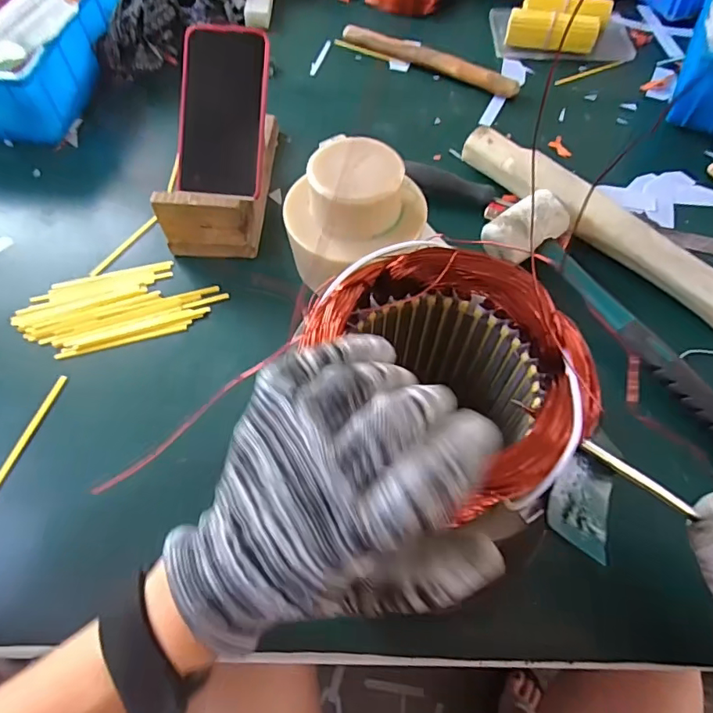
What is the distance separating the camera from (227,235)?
0.463m

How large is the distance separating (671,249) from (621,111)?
26.3 centimetres

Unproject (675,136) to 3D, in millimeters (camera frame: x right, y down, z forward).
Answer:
(365, -252, 582)

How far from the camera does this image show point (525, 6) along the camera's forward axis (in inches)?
26.18

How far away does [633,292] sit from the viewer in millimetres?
480

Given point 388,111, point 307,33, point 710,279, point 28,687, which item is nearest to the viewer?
point 28,687

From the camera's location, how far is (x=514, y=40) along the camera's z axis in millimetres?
659

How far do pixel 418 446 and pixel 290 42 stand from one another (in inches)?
27.16

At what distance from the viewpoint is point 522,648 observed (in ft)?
1.268

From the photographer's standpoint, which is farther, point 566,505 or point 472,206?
point 472,206

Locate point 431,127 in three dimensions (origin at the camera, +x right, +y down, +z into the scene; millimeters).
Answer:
(87, -269, 595)

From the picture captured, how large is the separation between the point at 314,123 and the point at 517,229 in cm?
29.6

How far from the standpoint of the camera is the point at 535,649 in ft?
1.254

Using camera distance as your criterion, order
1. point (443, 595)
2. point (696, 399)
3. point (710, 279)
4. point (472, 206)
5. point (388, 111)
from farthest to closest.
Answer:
point (388, 111) → point (472, 206) → point (710, 279) → point (696, 399) → point (443, 595)

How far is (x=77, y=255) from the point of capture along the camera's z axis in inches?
20.67

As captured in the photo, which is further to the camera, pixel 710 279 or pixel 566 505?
pixel 710 279

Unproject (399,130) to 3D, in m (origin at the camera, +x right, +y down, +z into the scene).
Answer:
(0.050, -0.265, 0.596)

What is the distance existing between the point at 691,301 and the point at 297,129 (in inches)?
17.64

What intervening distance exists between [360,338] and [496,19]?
2.281ft

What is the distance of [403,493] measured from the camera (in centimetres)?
16.6

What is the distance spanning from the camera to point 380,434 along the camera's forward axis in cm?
17.1

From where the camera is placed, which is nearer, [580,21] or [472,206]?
[472,206]

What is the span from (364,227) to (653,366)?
9.95 inches
